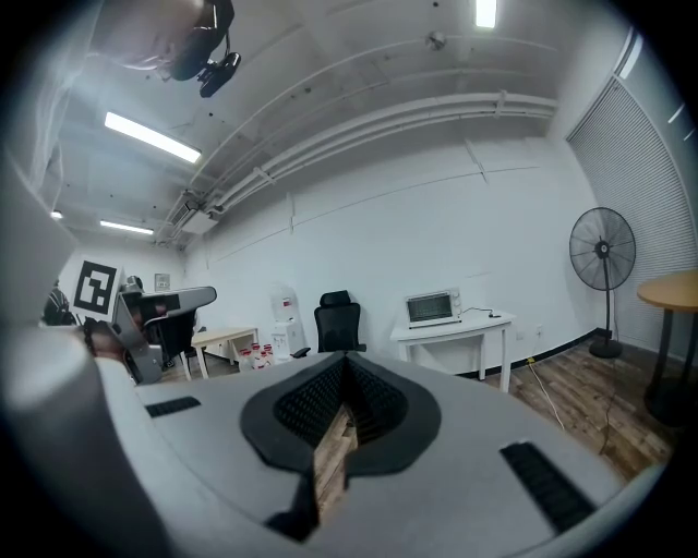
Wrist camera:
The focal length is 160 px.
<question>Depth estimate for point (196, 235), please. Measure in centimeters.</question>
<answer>344.1 cm</answer>
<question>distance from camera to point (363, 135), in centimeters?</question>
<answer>147.1 cm</answer>
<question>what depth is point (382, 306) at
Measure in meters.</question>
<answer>1.682 m</answer>
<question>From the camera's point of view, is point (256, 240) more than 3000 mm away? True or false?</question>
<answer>false</answer>
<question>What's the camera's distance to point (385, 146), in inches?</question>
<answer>69.5 in</answer>
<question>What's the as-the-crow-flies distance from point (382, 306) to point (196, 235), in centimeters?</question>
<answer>496.9 cm</answer>
